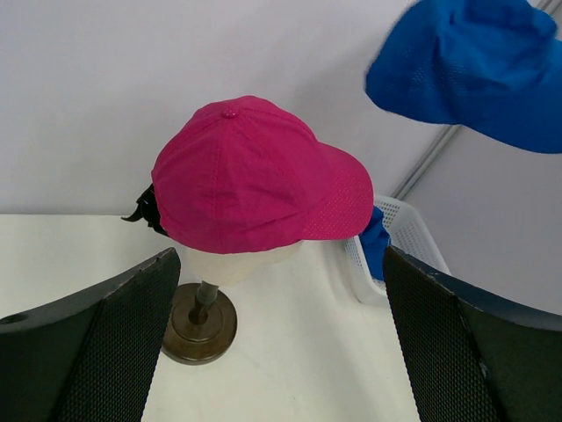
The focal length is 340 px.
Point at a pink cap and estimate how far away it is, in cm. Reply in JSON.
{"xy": [247, 180], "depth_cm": 31.7}
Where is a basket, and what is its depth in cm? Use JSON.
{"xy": [402, 221], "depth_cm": 104.2}
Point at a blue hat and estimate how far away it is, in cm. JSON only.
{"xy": [472, 63], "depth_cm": 38.2}
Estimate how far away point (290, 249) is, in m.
0.444
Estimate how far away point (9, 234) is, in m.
0.629
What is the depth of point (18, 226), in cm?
64.7
